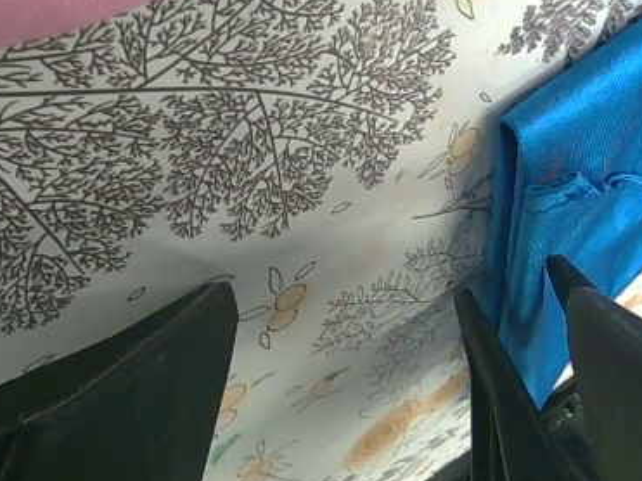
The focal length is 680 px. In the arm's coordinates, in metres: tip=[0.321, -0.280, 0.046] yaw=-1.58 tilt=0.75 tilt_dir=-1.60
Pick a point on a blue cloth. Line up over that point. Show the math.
Blue cloth: pixel (630, 153)
Going straight down, the gripper lands at: (321, 230)
Gap right in the picture: about 0.127 m
Gap up in the picture: about -0.052 m, ignoring height (the point only appears above the landing spot because of the viewpoint)
Picture right, in the arm's axes = (cos(yaw), sin(yaw)) = (cos(-1.58), sin(-1.58)) = (-0.009, -1.000)
Picture up, in the arm's axes = (-sin(yaw), cos(yaw)) = (1.000, -0.009)
Move = gap right * picture right + gap up * picture up = 0.127 * (-0.009, -1.000) + (-0.052) * (1.000, -0.009) = (-0.053, -0.127) m
New position = tip + move = (0.321, -0.280) + (-0.053, -0.127) = (0.268, -0.407) m
Distance to move = sqrt((-0.053)^2 + (-0.127)^2) = 0.138 m
Already lined up (within 0.02 m)? 0.138 >= 0.02, so no
